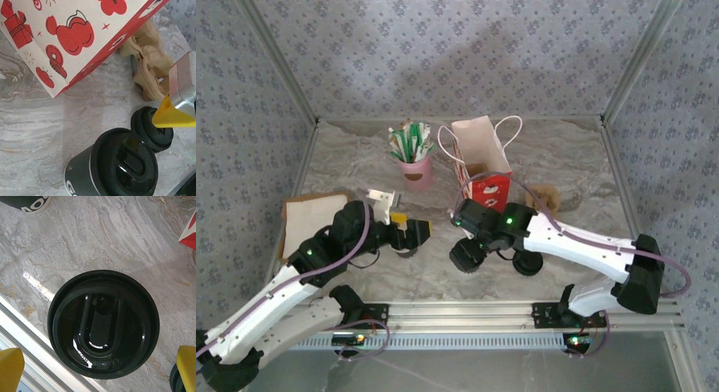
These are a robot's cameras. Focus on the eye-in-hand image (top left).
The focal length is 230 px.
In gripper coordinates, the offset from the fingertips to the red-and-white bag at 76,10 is 1.9 centimetres left, 3.7 centimetres up and 19.8 centimetres forward.
